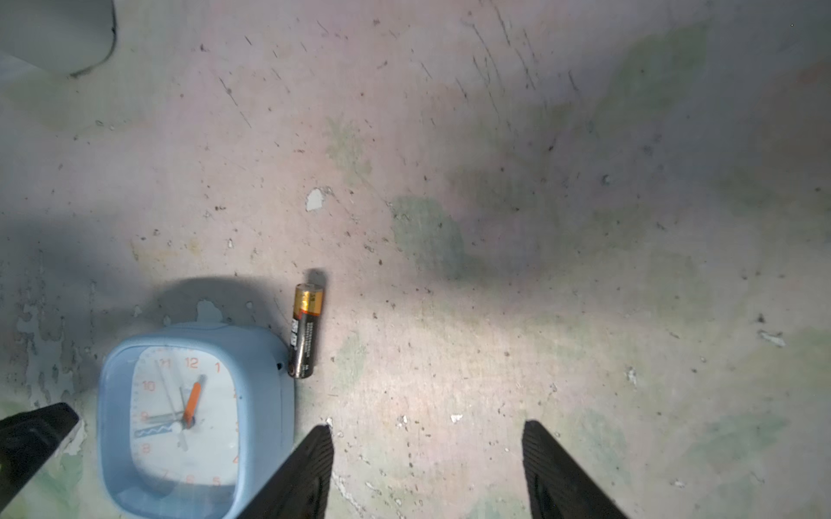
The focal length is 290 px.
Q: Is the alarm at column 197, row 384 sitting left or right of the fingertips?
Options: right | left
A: left
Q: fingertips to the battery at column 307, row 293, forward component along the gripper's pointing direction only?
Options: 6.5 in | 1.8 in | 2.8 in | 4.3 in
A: 2.8 in
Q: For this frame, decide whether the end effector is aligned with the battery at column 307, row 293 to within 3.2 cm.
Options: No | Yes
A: No
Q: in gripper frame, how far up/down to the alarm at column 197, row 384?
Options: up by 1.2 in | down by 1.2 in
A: down by 1.2 in
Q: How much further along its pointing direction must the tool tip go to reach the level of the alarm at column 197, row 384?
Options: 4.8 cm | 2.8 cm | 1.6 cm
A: 4.8 cm
